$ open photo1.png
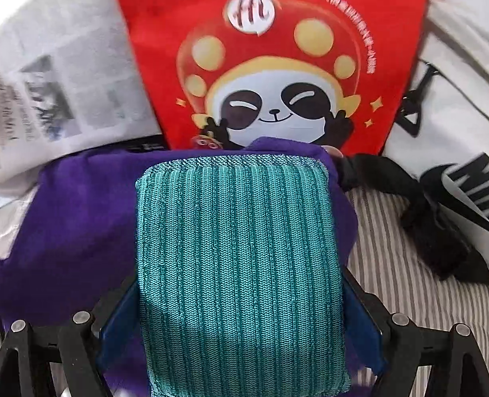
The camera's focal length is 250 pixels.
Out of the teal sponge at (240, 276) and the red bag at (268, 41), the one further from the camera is the red bag.
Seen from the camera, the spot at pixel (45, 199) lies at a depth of 230 mm.
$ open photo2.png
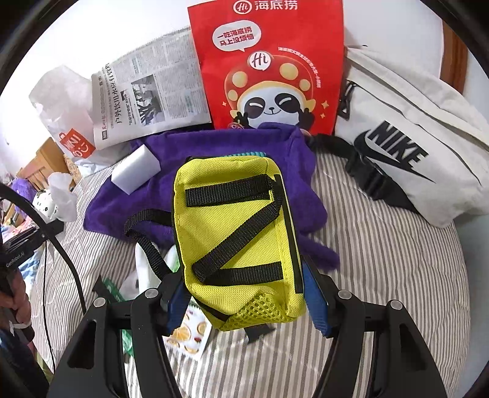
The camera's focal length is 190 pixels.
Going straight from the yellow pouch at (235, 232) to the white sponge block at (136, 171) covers 260 mm.
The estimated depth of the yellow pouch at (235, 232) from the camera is 100 mm.
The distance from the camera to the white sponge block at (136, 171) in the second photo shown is 271 mm.
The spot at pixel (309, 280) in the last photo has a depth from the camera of 88 mm.
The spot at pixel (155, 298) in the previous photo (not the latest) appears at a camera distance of 87 mm.
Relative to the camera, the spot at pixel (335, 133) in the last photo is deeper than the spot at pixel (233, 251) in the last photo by 195 mm.
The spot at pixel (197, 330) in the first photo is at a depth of 83 mm.
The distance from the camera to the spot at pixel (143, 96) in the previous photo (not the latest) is 202 mm.
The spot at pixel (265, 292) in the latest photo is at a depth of 85 mm.
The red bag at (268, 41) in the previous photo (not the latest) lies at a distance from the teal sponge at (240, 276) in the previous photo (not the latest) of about 157 mm.
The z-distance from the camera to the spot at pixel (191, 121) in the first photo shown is 219 mm.
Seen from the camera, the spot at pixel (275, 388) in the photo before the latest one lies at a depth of 76 mm.
